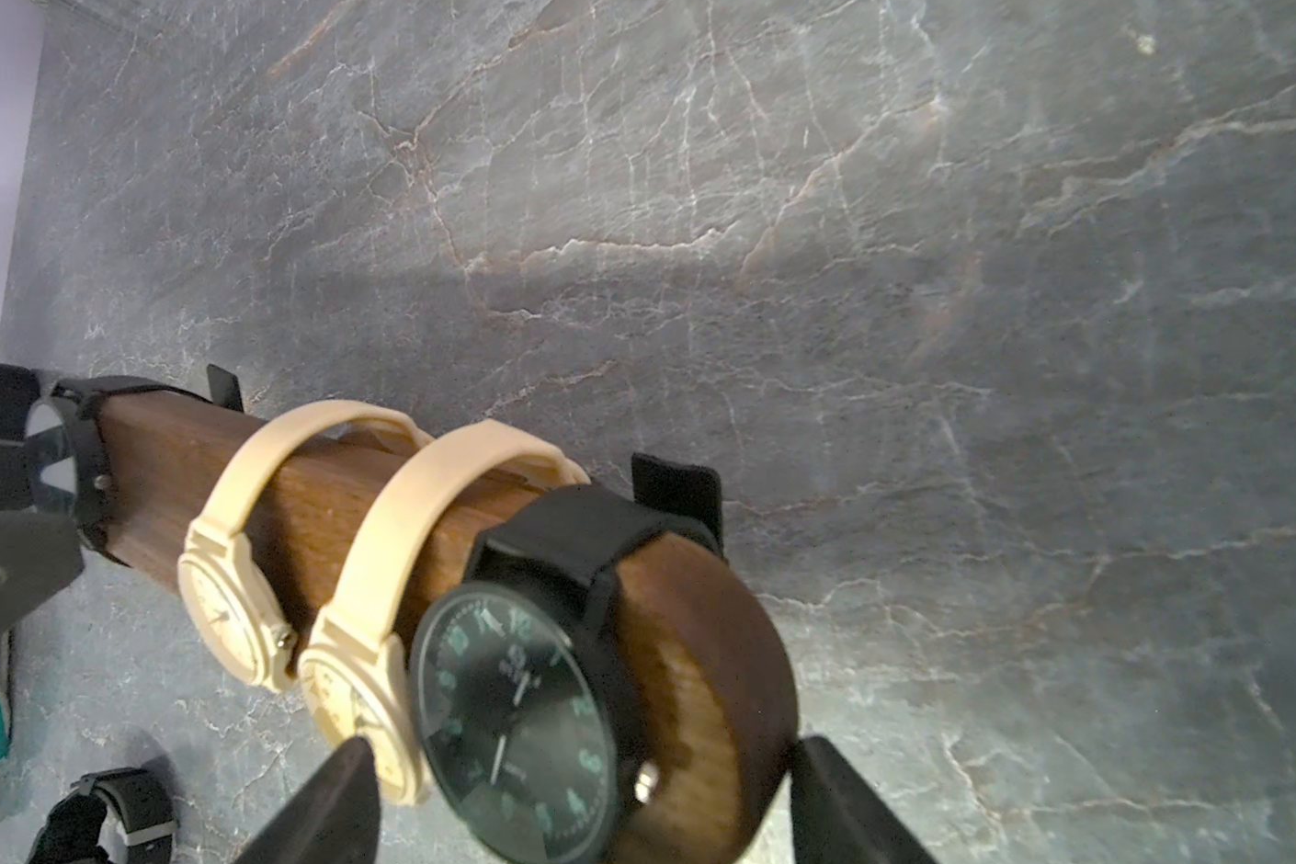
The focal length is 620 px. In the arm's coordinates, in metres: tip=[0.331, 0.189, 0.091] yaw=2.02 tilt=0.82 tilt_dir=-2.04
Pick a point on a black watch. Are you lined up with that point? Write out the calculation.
Black watch: at (528, 706)
Spot straight below the gripper: (582, 777)
Error right in the image ≈ -0.001 m
Error up in the image ≈ 0.012 m
Image right, in the arm's axes = (cos(yaw), sin(yaw)) = (cos(2.02), sin(2.02)) = (-0.434, 0.901)
Image up, in the arm's axes = (-sin(yaw), cos(yaw)) = (-0.901, -0.434)
Move = error right * image right + error up * image up = -0.001 * (-0.434, 0.901) + 0.012 * (-0.901, -0.434) = (-0.010, -0.006) m
Goal = tip + move = (0.331, 0.189) + (-0.010, -0.006) = (0.321, 0.183) m
Length of the move = sqrt((-0.010)^2 + (-0.006)^2) = 0.012 m
Lined up (within 0.02 m)? 0.012 < 0.02, so yes
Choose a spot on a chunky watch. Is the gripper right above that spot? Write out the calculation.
Chunky watch: at (356, 660)
Spot straight below the gripper: (582, 777)
Error right in the image ≈ -0.038 m
Error up in the image ≈ 0.014 m
Image right, in the arm's axes = (cos(yaw), sin(yaw)) = (cos(2.02), sin(2.02)) = (-0.434, 0.901)
Image up, in the arm's axes = (-sin(yaw), cos(yaw)) = (-0.901, -0.434)
Move = error right * image right + error up * image up = -0.038 * (-0.434, 0.901) + 0.014 * (-0.901, -0.434) = (0.004, -0.040) m
Goal = tip + move = (0.331, 0.189) + (0.004, -0.040) = (0.335, 0.149) m
Length of the move = sqrt(0.004^2 + (-0.040)^2) = 0.040 m
Lined up (within 0.02 m)? 0.040 >= 0.02, so no
